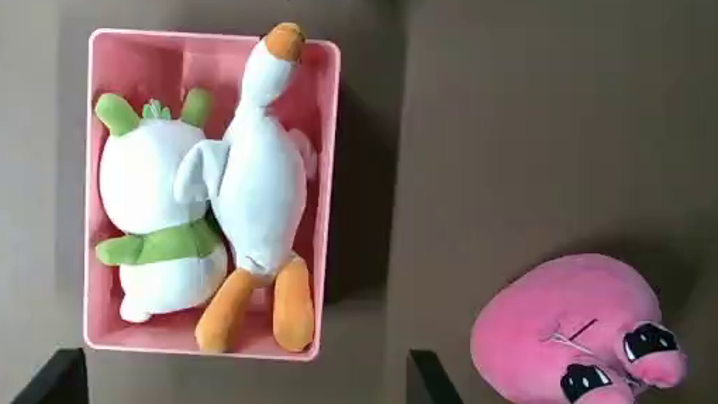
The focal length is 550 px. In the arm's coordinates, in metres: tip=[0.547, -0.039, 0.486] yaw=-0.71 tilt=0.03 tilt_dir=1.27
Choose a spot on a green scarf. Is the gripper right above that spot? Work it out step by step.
Green scarf: at (164, 244)
Spot straight below the gripper: (277, 182)
Gap right in the image ≈ -0.114 m
Gap up in the image ≈ -0.058 m
Image right, in the arm's axes = (cos(yaw), sin(yaw)) = (cos(-0.71), sin(-0.71)) = (0.758, -0.652)
Image up, in the arm's axes = (-sin(yaw), cos(yaw)) = (0.652, 0.758)
Move = gap right × image right + gap up × image up = -0.114 × (0.758, -0.652) + (-0.058) × (0.652, 0.758) = (-0.124, 0.030) m
Target = tip + move = (0.547, -0.039) + (-0.124, 0.030) = (0.423, -0.009) m
Length of the move = √((-0.124)² + 0.030²) = 0.128 m
Lined up (within 0.02 m)? 0.128 ≥ 0.02, so no
